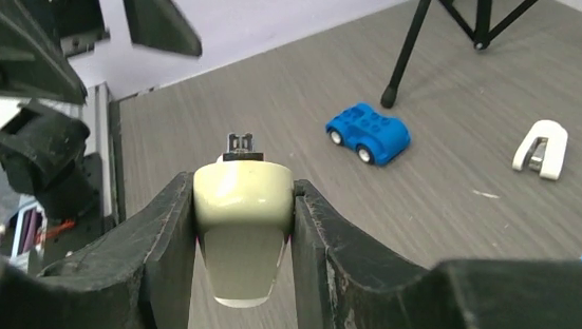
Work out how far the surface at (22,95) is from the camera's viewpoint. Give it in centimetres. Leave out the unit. 25
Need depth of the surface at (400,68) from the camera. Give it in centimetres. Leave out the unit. 58
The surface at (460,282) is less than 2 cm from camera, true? no
